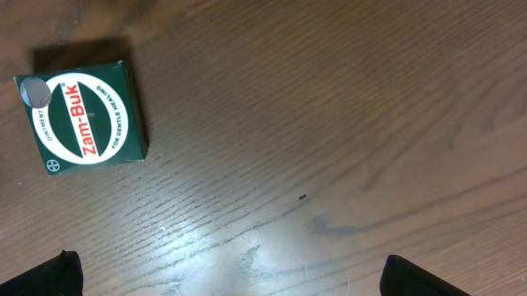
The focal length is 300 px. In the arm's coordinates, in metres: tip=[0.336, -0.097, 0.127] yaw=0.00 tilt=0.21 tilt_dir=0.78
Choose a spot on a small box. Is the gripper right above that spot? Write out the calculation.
Small box: pixel (87, 126)
Going straight down, the gripper lands at: (204, 161)
Offset right in the picture ≈ -0.072 m
Offset up in the picture ≈ 0.032 m
Picture right, in the arm's axes = (cos(yaw), sin(yaw)) = (cos(0.00), sin(0.00)) = (1.000, 0.000)
Picture up, in the arm's axes = (-sin(yaw), cos(yaw)) = (0.000, 1.000)
Move = offset right · picture right + offset up · picture up = -0.072 · (1.000, 0.000) + 0.032 · (0.000, 1.000) = (-0.072, 0.032) m
New position = tip + move = (0.336, -0.097) + (-0.072, 0.032) = (0.264, -0.065) m
Distance to move = √((-0.072)² + 0.032²) = 0.079 m
Lined up (within 0.02 m)? 0.079 ≥ 0.02, so no
